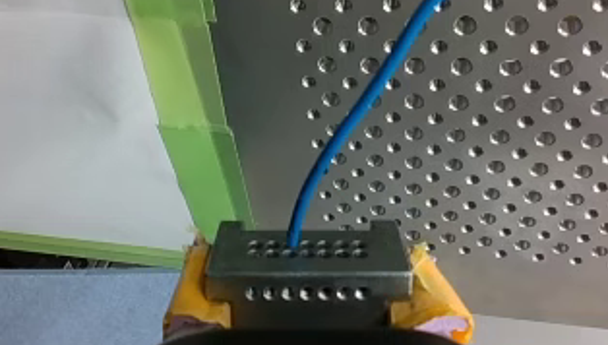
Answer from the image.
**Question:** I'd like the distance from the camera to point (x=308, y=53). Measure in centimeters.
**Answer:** About 27.4 centimeters from the camera.

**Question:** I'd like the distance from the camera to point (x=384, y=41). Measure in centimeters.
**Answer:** About 26.1 centimeters from the camera.

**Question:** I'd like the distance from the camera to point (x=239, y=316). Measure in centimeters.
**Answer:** About 11.4 centimeters from the camera.

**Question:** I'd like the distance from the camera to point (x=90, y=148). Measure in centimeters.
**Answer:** About 36.2 centimeters from the camera.

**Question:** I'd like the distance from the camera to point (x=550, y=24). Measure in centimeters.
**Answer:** About 23.9 centimeters from the camera.

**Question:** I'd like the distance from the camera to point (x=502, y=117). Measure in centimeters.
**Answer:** About 27.7 centimeters from the camera.

